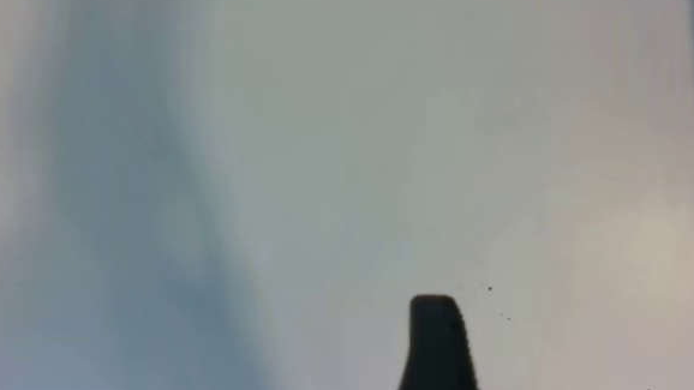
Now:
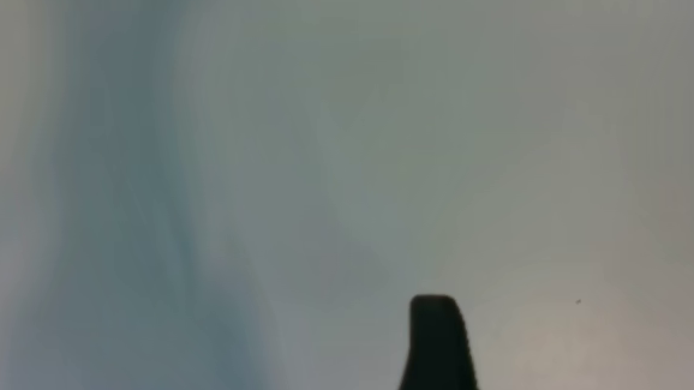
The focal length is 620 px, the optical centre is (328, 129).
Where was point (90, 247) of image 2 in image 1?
[9, 304]
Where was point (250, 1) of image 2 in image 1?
[67, 32]
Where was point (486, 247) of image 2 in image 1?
[394, 236]
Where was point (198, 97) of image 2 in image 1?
[54, 141]
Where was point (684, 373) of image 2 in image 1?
[655, 333]
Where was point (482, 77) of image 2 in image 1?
[332, 56]
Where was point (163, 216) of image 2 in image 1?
[64, 263]
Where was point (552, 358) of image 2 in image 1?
[500, 338]
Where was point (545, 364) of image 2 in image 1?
[493, 346]
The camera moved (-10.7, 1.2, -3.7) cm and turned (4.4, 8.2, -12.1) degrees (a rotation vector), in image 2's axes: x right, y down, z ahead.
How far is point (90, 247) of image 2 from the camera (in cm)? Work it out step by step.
In image 1: (9, 304)
Lens distortion: small
Corrected for the turn = (9, 304) rotated by (-4.4, -8.2, 12.1) degrees = (-161, 286)
Shift in x = -161 − 90 = -251 px
Pixels from centre = -161 − 328 = -489 px
Depth = (focal length × move right − pixels from centre × move ahead) / shift = (620 × (-10.7) − (-489) × (-3.7)) / (-251) = (-6634 − 1809.3) / (-251) = -8443.3 / (-251) = 33.6 cm
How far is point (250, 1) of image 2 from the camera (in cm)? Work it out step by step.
In image 1: (67, 32)
Lens distortion: small
Corrected for the turn = (67, 32) rotated by (-4.4, -8.2, 12.1) degrees = (-16, 10)
Shift in x = -16 − 250 = -266 px
Pixels from centre = -16 − 328 = -344 px
Depth = (focal length × move right − pixels from centre × move ahead) / shift = (620 × (-10.7) − (-344) × (-3.7)) / (-266) = (-6634 − 1272.8) / (-266) = -7906.8 / (-266) = 29.7 cm
